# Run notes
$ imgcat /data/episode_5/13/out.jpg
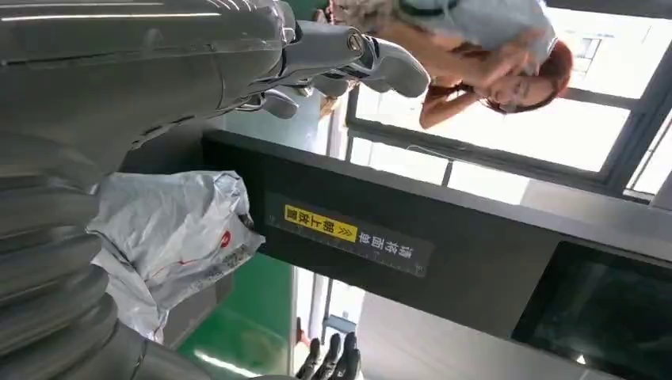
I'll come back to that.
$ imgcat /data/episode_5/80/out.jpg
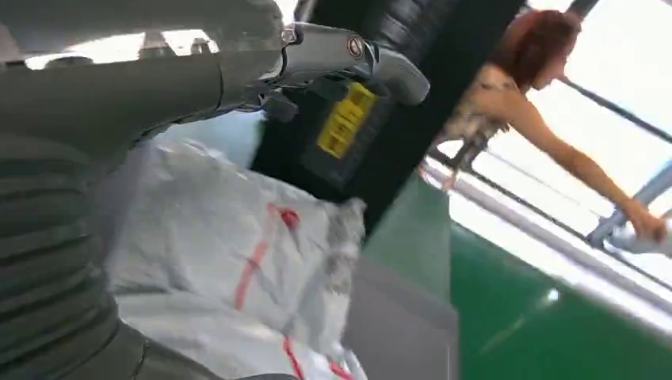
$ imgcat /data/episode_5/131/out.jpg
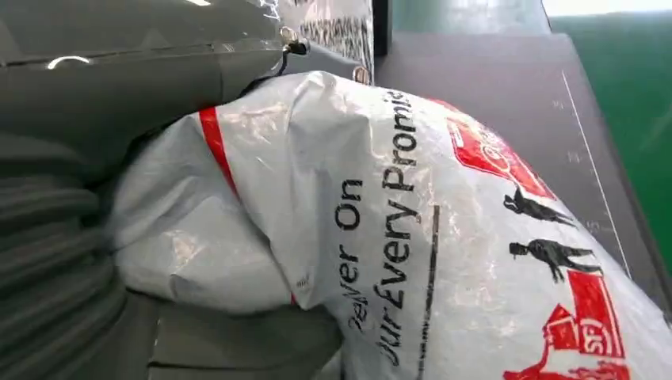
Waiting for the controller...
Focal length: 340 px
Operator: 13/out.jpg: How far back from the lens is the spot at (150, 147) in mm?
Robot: 329
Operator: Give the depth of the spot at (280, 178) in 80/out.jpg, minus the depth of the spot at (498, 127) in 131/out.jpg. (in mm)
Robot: 131
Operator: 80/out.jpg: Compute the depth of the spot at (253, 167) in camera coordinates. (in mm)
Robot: 333
